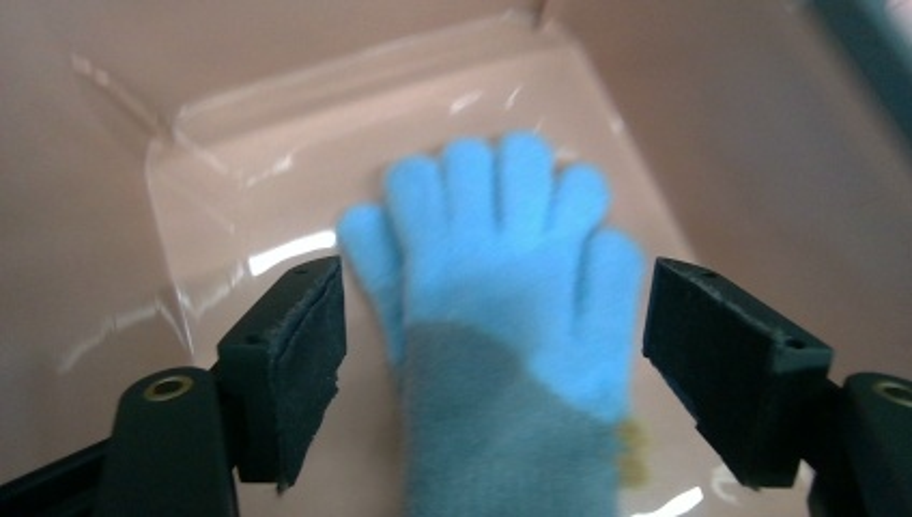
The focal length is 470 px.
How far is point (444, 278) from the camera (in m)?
0.150
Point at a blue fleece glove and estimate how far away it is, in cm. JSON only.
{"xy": [506, 313], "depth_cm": 14.1}
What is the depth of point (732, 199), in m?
0.153
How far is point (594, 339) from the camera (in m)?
0.140
